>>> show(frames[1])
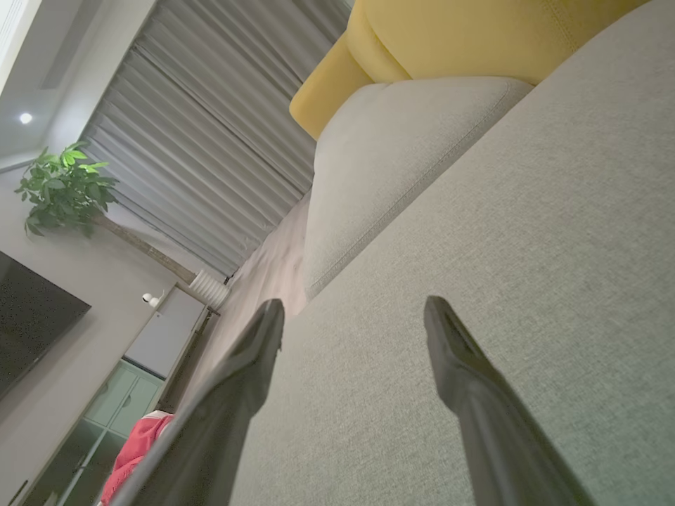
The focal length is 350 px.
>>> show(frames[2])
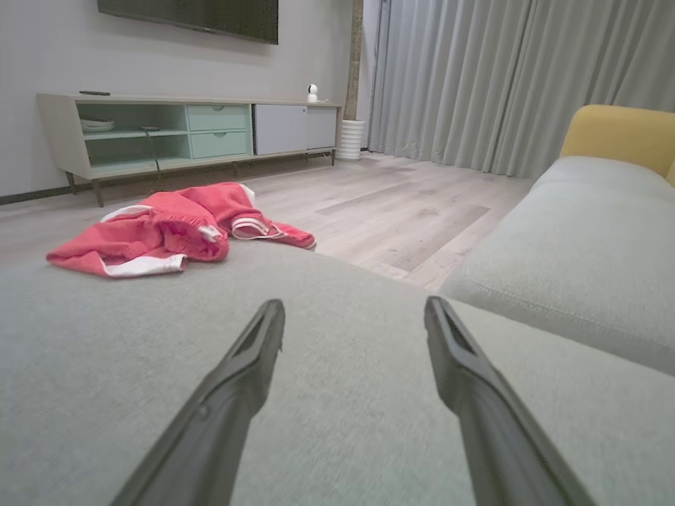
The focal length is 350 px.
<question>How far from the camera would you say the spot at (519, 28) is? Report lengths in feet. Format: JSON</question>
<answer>{"answer_ft": 10.1}</answer>
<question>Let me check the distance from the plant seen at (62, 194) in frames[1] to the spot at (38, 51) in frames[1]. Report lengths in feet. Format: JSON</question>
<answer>{"answer_ft": 3.7}</answer>
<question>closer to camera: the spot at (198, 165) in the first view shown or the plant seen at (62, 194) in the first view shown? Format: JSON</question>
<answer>{"answer": "plant seen at (62, 194) in the first view shown"}</answer>
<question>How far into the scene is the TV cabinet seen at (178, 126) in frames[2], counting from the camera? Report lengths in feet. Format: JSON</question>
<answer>{"answer_ft": 6.6}</answer>
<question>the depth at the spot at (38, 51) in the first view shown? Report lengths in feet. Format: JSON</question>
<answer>{"answer_ft": 9.3}</answer>
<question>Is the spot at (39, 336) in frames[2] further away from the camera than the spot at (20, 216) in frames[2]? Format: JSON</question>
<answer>{"answer": false}</answer>
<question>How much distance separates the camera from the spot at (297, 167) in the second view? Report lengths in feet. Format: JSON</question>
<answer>{"answer_ft": 10.0}</answer>
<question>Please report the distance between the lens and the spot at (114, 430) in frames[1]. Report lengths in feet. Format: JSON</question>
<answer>{"answer_ft": 6.3}</answer>
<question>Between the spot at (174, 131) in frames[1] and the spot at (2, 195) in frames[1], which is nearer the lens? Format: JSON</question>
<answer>{"answer": "spot at (2, 195) in frames[1]"}</answer>
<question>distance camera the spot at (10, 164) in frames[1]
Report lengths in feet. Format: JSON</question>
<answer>{"answer_ft": 10.4}</answer>
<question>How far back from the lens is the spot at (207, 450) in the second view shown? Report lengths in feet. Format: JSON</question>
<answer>{"answer_ft": 0.2}</answer>
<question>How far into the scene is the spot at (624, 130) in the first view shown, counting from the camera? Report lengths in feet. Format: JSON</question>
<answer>{"answer_ft": 0.8}</answer>
